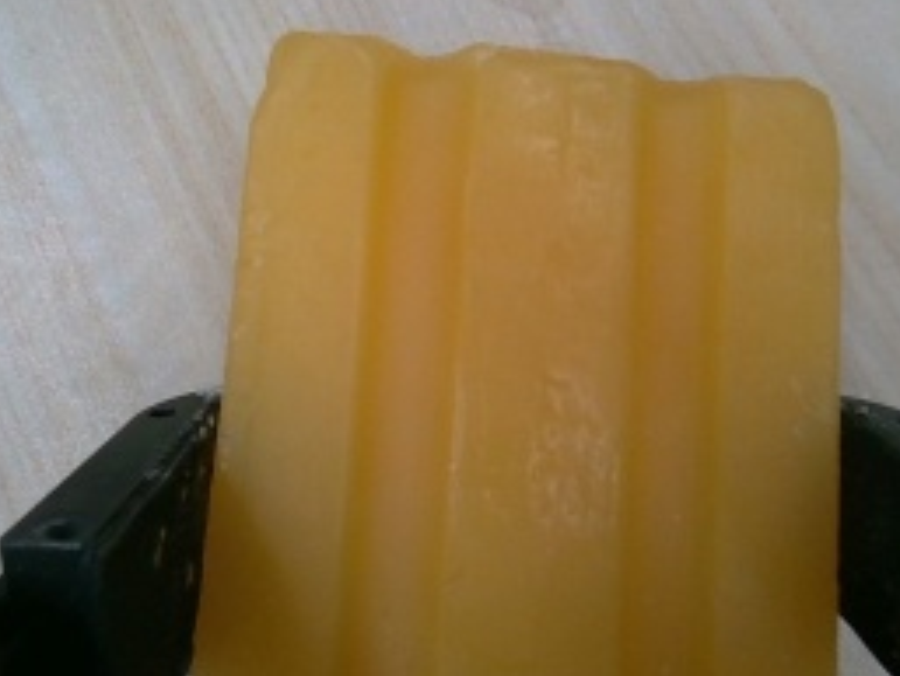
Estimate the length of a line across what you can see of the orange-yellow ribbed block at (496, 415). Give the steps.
Actual size ≈ 6.4 cm
Edges: (225, 415), (835, 415)
Size in the image = 835 - 225 = 610 px
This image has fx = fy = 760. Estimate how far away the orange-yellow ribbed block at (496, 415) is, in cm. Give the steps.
Depth = focal length * actual size / size in the image = 760 * 6.4 / 610 = 8.0 cm
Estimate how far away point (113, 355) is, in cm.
11.3
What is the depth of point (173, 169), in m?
0.116
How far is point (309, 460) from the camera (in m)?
0.076
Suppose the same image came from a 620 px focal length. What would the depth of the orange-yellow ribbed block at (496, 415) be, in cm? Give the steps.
Depth = focal length * actual size / size in the image = 620 * 6.4 / 610 = 6.5 cm
